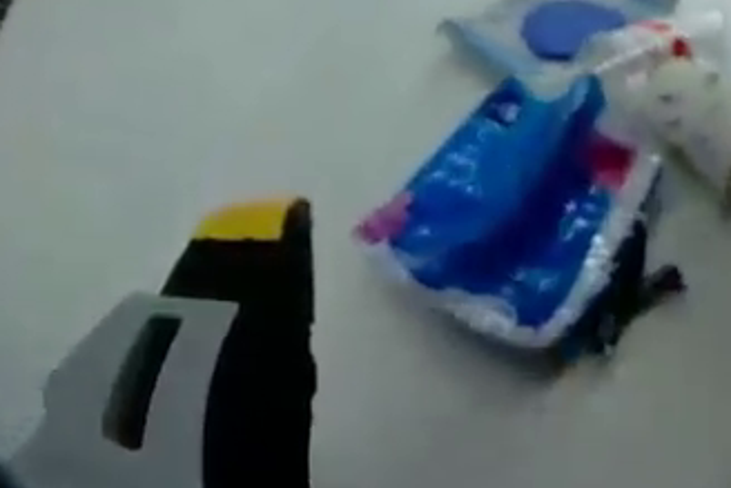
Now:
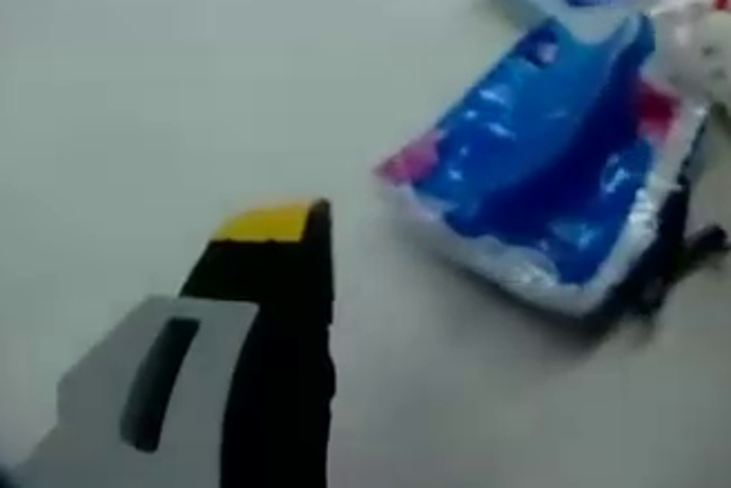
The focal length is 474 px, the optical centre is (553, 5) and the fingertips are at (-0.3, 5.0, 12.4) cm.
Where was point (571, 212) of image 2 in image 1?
[532, 260]
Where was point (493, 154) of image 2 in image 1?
[460, 210]
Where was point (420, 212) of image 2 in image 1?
[391, 269]
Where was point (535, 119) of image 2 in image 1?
[499, 175]
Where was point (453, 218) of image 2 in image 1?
[421, 273]
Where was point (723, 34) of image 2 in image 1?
[680, 80]
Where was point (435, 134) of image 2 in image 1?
[406, 195]
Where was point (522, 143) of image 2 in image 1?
[487, 198]
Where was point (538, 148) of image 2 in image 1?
[501, 201]
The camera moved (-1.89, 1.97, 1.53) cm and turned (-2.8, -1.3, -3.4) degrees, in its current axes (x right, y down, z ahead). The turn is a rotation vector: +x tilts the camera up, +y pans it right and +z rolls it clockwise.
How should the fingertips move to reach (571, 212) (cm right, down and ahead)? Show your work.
Match in image 1: (532, 260)
Lens distortion: too large to triangulate
Estimated depth ≈ 17.4 cm
Right of the camera ≈ 0.7 cm
Down from the camera ≈ 8.2 cm
From the fingertips = (right, down, depth) - fingertips = (0.7, 8.2, 17.4) - (-0.3, 5.0, 12.4) = (1.0, 3.2, 5.0) cm
Between the fingers? no
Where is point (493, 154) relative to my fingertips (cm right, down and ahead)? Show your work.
Match in image 1: (460, 210)
Lens distortion: too large to triangulate
Estimated depth ≈ 17.6 cm
Right of the camera ≈ -2.3 cm
Down from the camera ≈ 5.8 cm
From the fingertips = (right, down, depth) - fingertips = (-2.3, 5.8, 17.6) - (-0.3, 5.0, 12.4) = (-2.0, 0.8, 5.2) cm
Between the fingers? no
